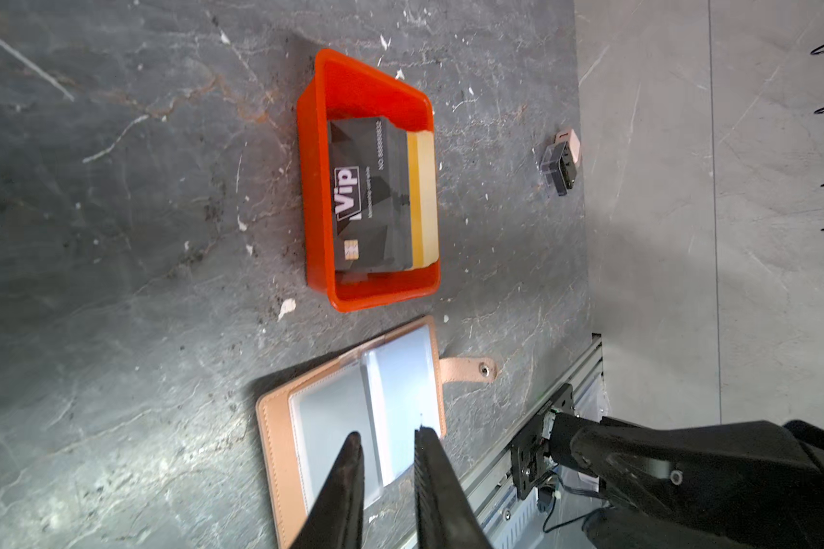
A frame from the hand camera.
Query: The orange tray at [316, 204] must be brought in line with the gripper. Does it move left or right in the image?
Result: right
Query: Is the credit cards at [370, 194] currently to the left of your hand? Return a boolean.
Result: True
